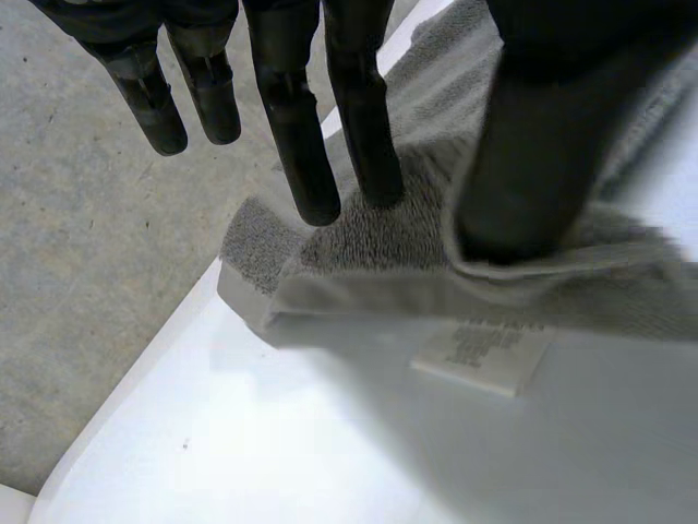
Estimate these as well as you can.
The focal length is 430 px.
Question: Estimate how far from the lens the label at (480, 356) is.
Options: 13.5cm | 28.1cm
Answer: 13.5cm

Question: Where along the depth axis is the spot at (131, 403), counting from the camera?
Options: 57.8cm | 39.0cm
Answer: 39.0cm

Question: please estimate depth for the spot at (61, 61)
Options: 93.8cm | 51.6cm
Answer: 51.6cm

Question: Now determine: the spot at (480, 431) or the spot at (346, 365), which is farther from the camera?
Options: the spot at (346, 365) | the spot at (480, 431)
Answer: the spot at (346, 365)

Question: How far would I have to move to get from the spot at (181, 246) to the label at (480, 356) in a straight line?
Options: 28.1cm | 54.3cm
Answer: 54.3cm

Question: Does the spot at (181, 246) or the spot at (319, 333) sit farther from the camera?
Options: the spot at (181, 246) | the spot at (319, 333)
Answer: the spot at (181, 246)

Question: Find out if the spot at (105, 454) is farther than 50cm from the camera
Options: Yes | No
Answer: No

Question: What's the distance between the spot at (61, 61) and the spot at (131, 403)?
Options: 42.3cm | 23.5cm
Answer: 42.3cm

